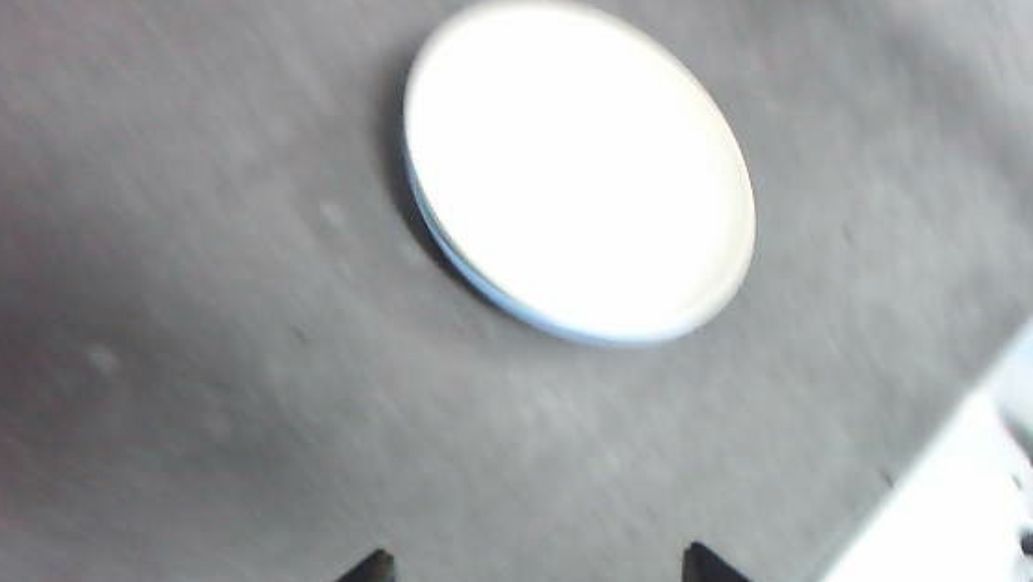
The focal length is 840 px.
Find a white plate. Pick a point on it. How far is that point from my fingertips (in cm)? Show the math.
Where the fingertips would meet: at (548, 572), depth ≈ 12.3 cm
White plate: at (578, 171), depth ≈ 47.7 cm
Ahead = object depth − fingertip depth = 47.7 − 12.3 = 35.4 cm
Right of the fingertips ≈ 2.0 cm
Down from the fingertips ≈ -14.1 cm
Straight-line distance = √(ahead² + right² + down²) = √(35.4² + 2.0² + (-14.1)²) = 38.2 cm
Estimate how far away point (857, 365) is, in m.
0.50
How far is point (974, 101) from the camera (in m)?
0.63
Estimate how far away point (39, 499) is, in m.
0.33
